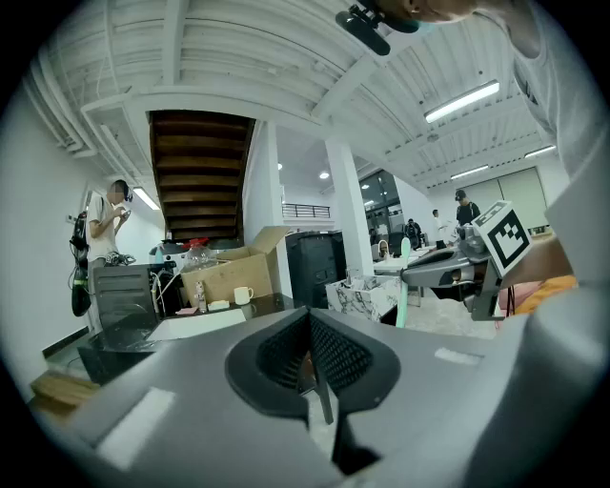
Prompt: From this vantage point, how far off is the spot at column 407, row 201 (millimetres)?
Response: Around 5162 millimetres.

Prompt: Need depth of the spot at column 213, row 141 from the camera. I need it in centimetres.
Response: Around 136.7 centimetres.

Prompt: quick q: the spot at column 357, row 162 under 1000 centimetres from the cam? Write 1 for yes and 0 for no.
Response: 1

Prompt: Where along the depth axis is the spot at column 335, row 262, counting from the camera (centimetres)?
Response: Around 173.1 centimetres.

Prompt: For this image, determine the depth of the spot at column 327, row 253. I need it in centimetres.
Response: Around 158.5 centimetres.

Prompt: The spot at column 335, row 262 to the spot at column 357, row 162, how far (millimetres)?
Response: Around 5617 millimetres.

